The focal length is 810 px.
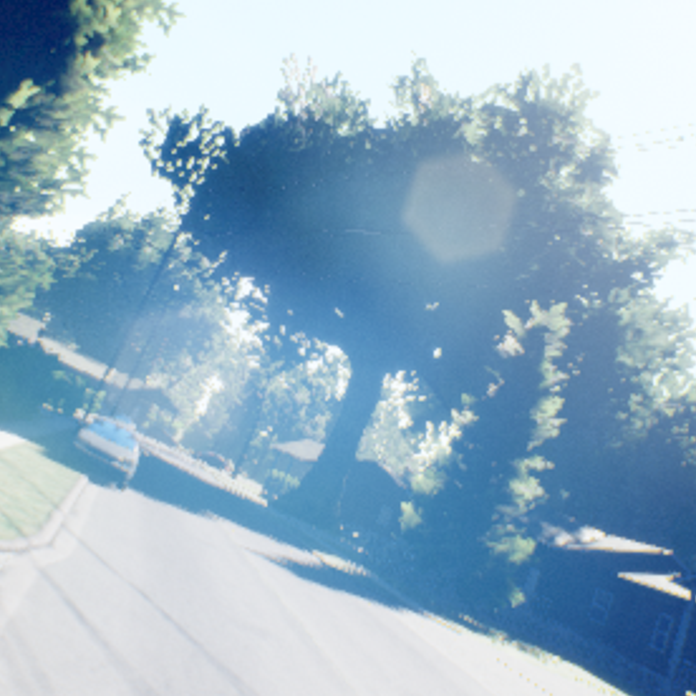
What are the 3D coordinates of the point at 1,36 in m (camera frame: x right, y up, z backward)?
(-8.41, 7.62, -18.87)

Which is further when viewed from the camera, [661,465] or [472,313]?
[661,465]

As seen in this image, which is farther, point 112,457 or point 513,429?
point 513,429

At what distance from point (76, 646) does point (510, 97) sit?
65853mm

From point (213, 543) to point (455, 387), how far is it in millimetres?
45373

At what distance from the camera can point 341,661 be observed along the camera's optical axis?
1250cm

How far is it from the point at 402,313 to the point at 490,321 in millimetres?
5841

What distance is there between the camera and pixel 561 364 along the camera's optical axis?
6451cm

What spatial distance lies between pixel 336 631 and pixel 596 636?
3131 cm

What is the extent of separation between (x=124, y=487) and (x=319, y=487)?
39.2m

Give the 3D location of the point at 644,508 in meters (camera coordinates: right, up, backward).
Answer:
(22.44, -11.75, -62.75)

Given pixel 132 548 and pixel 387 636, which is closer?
pixel 132 548

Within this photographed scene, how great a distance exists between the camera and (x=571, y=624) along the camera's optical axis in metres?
41.9

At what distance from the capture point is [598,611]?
53.4 meters

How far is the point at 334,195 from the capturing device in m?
54.5

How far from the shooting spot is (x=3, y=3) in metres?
18.8

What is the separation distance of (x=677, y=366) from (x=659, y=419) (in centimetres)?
1380

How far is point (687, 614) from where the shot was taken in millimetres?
30047

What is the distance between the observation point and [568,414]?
64.3m

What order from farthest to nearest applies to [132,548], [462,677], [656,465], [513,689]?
[656,465] > [513,689] > [462,677] > [132,548]

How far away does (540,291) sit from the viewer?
60884 mm

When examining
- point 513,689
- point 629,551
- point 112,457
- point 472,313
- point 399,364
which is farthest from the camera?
point 399,364

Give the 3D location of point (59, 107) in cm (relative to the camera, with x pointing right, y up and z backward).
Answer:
(-712, 602, -1936)
